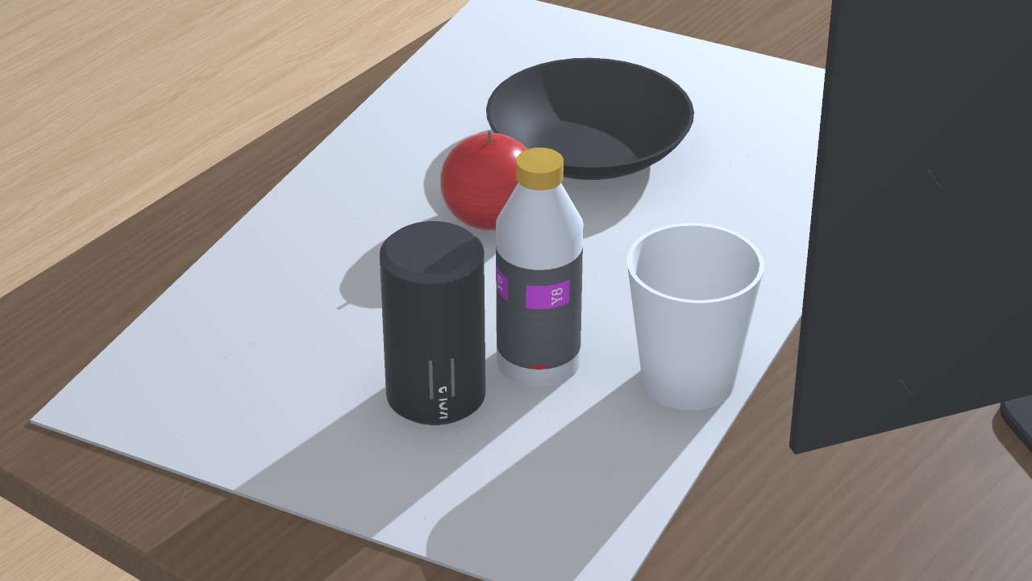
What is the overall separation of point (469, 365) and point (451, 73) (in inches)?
17.52

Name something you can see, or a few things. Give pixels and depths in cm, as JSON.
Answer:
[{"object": "cup", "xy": [688, 331], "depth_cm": 138.0}, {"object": "bottle", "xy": [538, 275], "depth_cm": 139.6}]

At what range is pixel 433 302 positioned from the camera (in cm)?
135.4

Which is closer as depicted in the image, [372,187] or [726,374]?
[726,374]

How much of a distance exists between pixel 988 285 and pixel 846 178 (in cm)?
13.9

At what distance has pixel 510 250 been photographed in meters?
1.393

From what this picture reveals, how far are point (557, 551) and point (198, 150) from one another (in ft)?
5.650

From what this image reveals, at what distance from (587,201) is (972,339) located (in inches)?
16.85

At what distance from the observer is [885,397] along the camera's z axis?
1.272 meters

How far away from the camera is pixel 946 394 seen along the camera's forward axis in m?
1.290

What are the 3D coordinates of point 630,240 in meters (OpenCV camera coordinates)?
(0.084, -0.037, 1.588)

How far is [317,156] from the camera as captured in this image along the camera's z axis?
5.507 ft

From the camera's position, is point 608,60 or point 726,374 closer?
point 726,374

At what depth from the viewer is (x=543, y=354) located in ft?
4.706

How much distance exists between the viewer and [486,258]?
61.79 inches

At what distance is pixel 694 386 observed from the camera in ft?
4.643

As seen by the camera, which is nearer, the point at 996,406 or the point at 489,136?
the point at 996,406

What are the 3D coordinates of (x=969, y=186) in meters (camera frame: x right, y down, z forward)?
(0.251, -0.057, 1.200)
